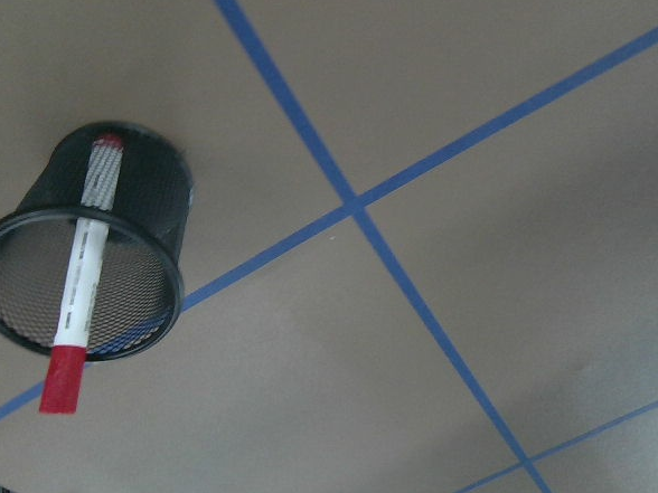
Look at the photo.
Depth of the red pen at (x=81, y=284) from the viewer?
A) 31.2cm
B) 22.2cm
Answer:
B
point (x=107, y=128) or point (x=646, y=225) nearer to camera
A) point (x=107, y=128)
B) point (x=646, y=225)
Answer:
A
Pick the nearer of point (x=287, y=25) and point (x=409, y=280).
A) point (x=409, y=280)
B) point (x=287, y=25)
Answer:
B
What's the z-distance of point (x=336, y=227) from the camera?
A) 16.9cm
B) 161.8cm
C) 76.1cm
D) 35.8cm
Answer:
D
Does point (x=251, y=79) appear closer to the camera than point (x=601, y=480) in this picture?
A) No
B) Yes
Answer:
B
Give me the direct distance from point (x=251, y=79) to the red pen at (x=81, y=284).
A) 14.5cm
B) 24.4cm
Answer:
A
